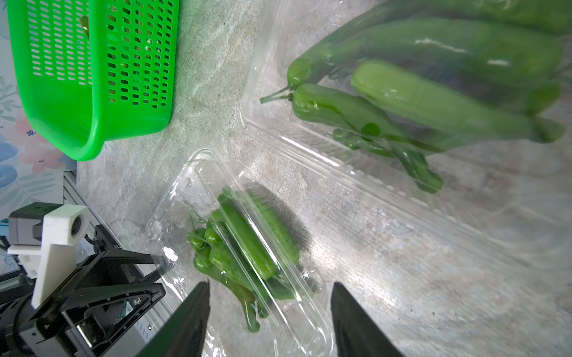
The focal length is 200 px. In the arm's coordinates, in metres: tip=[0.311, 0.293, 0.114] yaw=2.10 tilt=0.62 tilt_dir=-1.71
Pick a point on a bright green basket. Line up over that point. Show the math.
Bright green basket: at (96, 86)
Where the gripper would land: (329, 228)
Offset right in the image: about -0.176 m
Offset up in the image: about 0.117 m
Image right, in the arm's axes = (cos(yaw), sin(yaw)) = (cos(2.10), sin(2.10)) = (-0.505, 0.863)
Image up, in the arm's axes = (-sin(yaw), cos(yaw)) = (-0.863, -0.505)
Move = offset right * image right + offset up * image up = -0.176 * (-0.505, 0.863) + 0.117 * (-0.863, -0.505) = (-0.012, -0.211) m
Goal = tip + move = (0.311, 0.293) + (-0.012, -0.211) = (0.299, 0.082) m
Distance to move = sqrt((-0.012)^2 + (-0.211)^2) = 0.211 m
Lined up before moving (within 0.02 m)? 0.211 >= 0.02, so no
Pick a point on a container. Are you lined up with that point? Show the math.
Container: at (295, 332)
Where the gripper would land: (329, 228)
Offset right in the image: about -0.034 m
Offset up in the image: about -0.113 m
Image right, in the arm's axes = (cos(yaw), sin(yaw)) = (cos(2.10), sin(2.10)) = (-0.505, 0.863)
Image up, in the arm's axes = (-sin(yaw), cos(yaw)) = (-0.863, -0.505)
Move = offset right * image right + offset up * image up = -0.034 * (-0.505, 0.863) + (-0.113) * (-0.863, -0.505) = (0.115, 0.028) m
Goal = tip + move = (0.311, 0.293) + (0.115, 0.028) = (0.426, 0.321) m
Distance to move = sqrt(0.115^2 + 0.028^2) = 0.118 m
Lined up (within 0.02 m)? 0.118 >= 0.02, so no
